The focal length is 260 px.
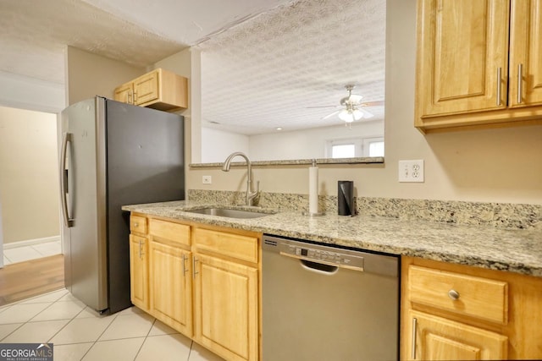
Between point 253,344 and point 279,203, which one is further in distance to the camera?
point 279,203

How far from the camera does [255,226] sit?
1240 mm

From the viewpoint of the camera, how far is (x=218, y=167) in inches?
90.1

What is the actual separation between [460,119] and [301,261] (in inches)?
34.5

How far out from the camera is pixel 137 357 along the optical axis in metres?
1.56

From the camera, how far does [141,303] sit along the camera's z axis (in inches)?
76.7

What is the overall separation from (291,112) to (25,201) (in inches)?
180

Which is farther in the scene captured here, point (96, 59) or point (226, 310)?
point (96, 59)

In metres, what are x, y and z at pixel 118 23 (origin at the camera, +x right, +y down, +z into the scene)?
(-1.26, -1.30, 2.16)

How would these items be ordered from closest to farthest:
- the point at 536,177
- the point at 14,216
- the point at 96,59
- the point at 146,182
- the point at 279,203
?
the point at 536,177, the point at 279,203, the point at 146,182, the point at 96,59, the point at 14,216

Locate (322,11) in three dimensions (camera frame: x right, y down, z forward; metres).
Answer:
(0.40, -1.34, 2.07)

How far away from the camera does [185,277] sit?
1.59 meters

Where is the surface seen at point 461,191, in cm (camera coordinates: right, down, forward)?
(92, 5, 127)

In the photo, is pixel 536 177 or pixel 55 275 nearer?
pixel 536 177

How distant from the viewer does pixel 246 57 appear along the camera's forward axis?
2854 millimetres

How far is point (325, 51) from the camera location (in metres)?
2.71

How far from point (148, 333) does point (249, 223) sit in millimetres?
1235

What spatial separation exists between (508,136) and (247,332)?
152 cm

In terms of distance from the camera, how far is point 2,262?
3088 millimetres

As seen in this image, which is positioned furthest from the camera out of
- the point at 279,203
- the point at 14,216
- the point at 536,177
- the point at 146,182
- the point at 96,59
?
the point at 14,216

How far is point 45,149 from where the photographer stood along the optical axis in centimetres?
408

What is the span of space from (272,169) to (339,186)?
59 centimetres

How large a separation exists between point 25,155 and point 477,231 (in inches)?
209
